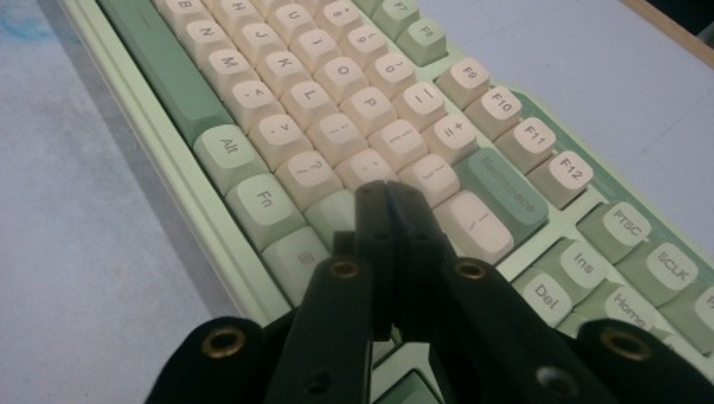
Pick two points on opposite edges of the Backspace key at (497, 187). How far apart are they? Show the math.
True size ~ 3.6 cm
Edges: (469, 155), (536, 230)
Apparent size = sqrt((536 - 469)**2 + (230 - 155)**2) = 101 px
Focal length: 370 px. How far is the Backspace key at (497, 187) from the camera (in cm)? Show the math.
Depth = focal length * true size / apparent size = 370 * 3.6 / 101 = 13.2 cm
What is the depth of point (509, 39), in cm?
24.8
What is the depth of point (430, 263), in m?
0.08
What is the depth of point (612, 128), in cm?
22.3
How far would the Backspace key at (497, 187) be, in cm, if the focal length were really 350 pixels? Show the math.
Depth = focal length * true size / apparent size = 350 * 3.6 / 101 = 12.5 cm
